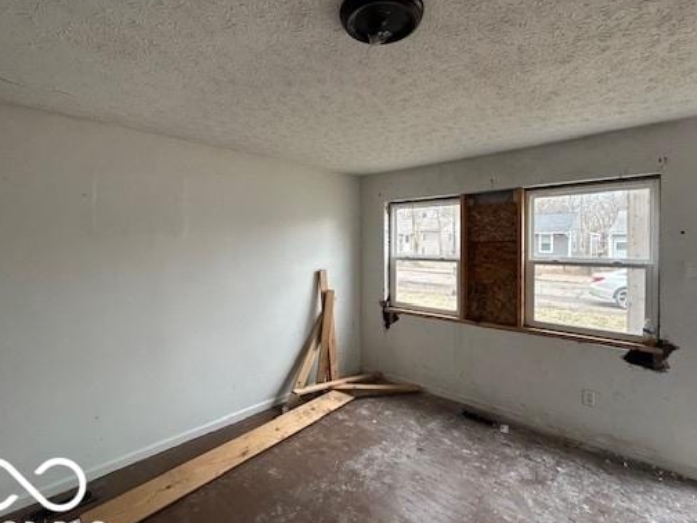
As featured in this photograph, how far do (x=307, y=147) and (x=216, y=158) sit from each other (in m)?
0.76

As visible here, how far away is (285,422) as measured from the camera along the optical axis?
9.87 ft

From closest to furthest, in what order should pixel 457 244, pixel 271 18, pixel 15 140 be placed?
pixel 271 18
pixel 15 140
pixel 457 244

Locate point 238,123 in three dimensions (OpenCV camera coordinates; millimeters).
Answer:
(-745, -934, 2334)

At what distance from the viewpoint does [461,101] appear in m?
1.99

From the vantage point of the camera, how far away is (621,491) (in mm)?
2265

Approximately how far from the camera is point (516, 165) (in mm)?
3042

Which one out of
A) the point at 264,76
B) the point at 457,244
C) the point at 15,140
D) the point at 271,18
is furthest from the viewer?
the point at 457,244

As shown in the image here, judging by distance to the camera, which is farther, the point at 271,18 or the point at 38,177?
the point at 38,177

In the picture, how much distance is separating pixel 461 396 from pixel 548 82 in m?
2.82

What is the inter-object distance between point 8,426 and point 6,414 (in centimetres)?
8

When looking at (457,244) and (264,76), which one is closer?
(264,76)

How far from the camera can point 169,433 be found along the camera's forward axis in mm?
2729

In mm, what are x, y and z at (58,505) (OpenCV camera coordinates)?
(-1726, 1448, 2129)

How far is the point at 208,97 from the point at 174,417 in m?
2.35

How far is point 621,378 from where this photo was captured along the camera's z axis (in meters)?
2.62

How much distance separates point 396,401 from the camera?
354 cm

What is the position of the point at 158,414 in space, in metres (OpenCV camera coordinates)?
(-1.43, 1.14, 2.67)

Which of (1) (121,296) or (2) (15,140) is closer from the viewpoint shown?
(2) (15,140)

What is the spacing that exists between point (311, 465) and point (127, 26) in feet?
8.77

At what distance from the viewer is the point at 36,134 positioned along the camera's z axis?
2.07 meters

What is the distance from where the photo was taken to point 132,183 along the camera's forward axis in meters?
2.46

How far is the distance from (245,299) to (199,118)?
1.58 metres
